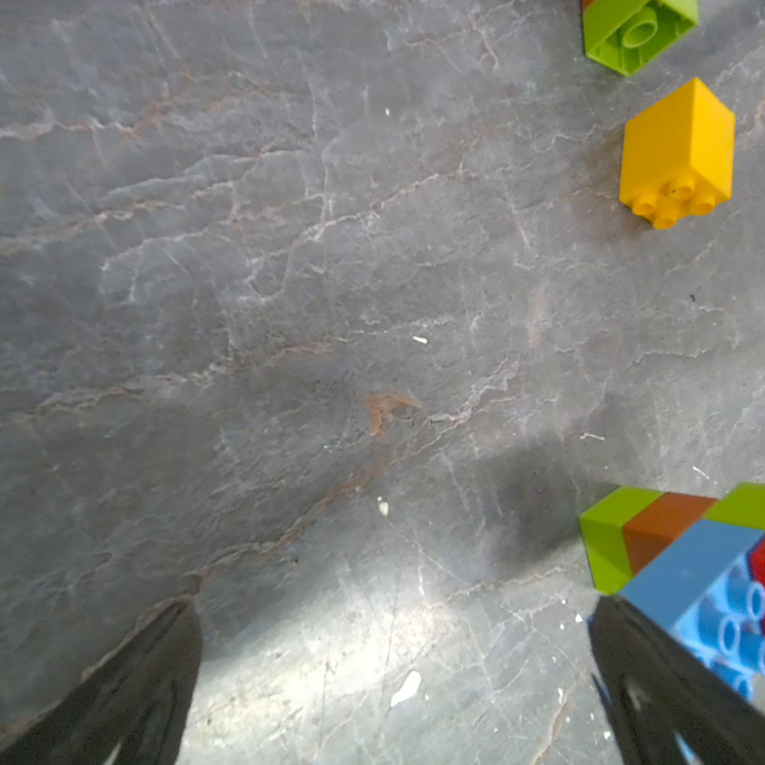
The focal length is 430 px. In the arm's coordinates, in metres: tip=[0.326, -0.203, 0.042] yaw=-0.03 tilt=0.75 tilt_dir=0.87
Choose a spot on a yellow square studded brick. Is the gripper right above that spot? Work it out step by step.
Yellow square studded brick: at (679, 149)
Spot straight below the gripper: (330, 578)
Error right in the picture ~ 0.139 m
Error up in the picture ~ 0.148 m
Picture right, in the arm's axes = (cos(yaw), sin(yaw)) = (cos(-0.03), sin(-0.03)) = (1.000, -0.030)
Picture up, in the arm's axes = (-sin(yaw), cos(yaw)) = (0.030, 1.000)
Move = error right * picture right + error up * picture up = 0.139 * (1.000, -0.030) + 0.148 * (0.030, 1.000) = (0.143, 0.144) m
Goal = tip + move = (0.326, -0.203) + (0.143, 0.144) = (0.469, -0.059) m
Distance to move = sqrt(0.143**2 + 0.144**2) = 0.203 m
Lined up (within 0.02 m)? 0.203 >= 0.02, so no
